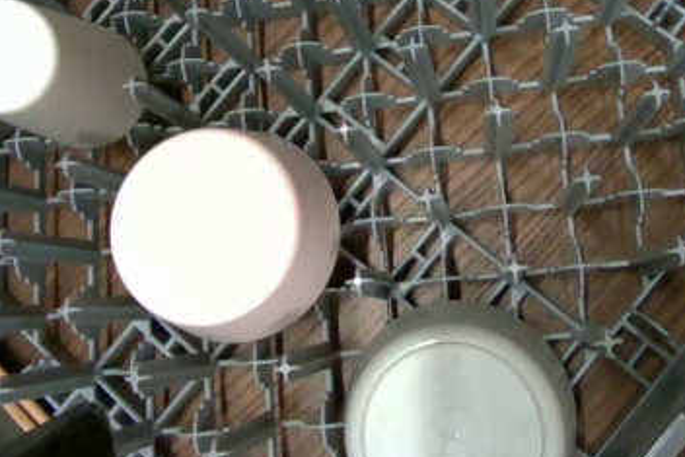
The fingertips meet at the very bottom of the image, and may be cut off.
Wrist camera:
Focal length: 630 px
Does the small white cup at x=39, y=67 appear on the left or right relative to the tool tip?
left
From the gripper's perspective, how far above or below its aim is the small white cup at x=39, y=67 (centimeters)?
up: 0.8
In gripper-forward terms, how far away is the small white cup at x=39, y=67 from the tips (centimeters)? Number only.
23.1
